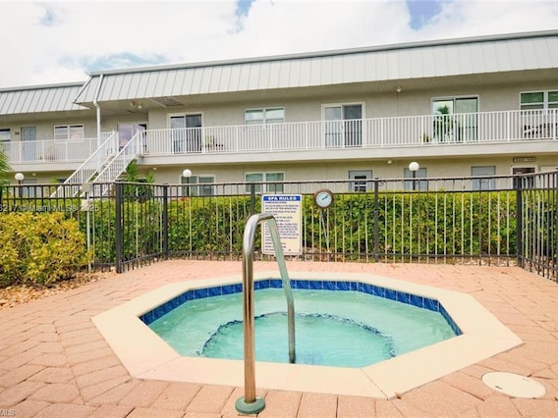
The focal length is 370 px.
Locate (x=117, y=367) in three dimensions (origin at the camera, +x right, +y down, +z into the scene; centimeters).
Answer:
(-118, 116, 269)

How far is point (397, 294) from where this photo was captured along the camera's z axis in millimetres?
5145

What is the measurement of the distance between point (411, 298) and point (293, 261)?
3212 mm

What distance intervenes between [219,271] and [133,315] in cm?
278

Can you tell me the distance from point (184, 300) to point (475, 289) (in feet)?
13.1

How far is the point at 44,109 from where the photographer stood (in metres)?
17.8

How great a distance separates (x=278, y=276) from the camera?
604cm

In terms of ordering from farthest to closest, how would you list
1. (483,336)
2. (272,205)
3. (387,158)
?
1. (387,158)
2. (272,205)
3. (483,336)

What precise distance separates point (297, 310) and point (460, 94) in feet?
43.9

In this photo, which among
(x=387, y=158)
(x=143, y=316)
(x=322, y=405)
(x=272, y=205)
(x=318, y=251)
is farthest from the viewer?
(x=387, y=158)

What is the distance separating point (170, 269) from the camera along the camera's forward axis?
6927 mm

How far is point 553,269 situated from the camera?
17.0ft

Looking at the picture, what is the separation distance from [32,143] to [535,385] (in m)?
21.6

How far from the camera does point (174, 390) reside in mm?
2330

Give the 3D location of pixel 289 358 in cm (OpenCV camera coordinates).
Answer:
(10, 146, 357)

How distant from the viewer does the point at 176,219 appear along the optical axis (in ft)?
28.3

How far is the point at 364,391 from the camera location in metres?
2.24

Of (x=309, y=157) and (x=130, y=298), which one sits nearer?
(x=130, y=298)

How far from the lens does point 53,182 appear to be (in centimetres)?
1731

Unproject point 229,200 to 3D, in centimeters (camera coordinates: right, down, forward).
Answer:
(-116, -20, 862)

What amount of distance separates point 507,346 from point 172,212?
7257mm

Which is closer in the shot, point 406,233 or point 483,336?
point 483,336

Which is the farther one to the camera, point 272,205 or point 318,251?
point 318,251
